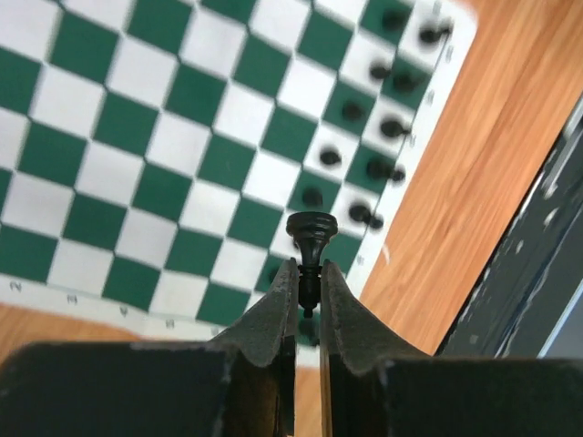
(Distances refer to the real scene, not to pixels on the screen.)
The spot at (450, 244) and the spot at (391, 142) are 116 mm apart.
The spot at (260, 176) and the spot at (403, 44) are 152 mm apart.
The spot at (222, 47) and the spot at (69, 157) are 130 mm apart.
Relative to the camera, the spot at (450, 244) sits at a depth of 360 mm.
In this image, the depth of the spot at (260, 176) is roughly 307 mm.
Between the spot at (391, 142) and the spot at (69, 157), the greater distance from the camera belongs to the spot at (391, 142).
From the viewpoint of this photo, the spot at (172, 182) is 295 mm away.
